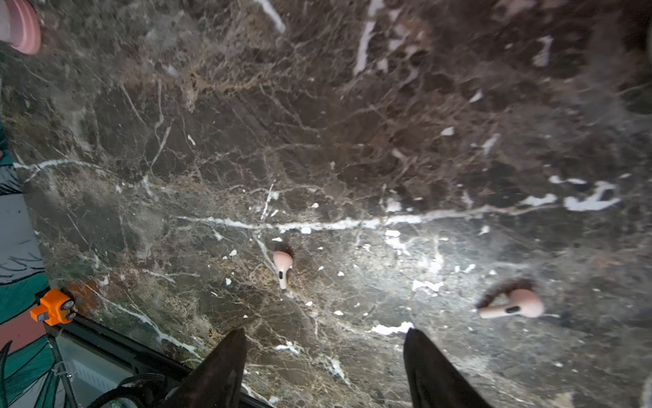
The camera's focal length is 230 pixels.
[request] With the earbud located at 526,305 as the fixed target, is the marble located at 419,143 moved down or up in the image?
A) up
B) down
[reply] B) down
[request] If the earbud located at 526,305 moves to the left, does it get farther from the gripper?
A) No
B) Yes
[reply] A) No
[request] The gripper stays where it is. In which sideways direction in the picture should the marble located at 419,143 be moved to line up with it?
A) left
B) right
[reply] A) left
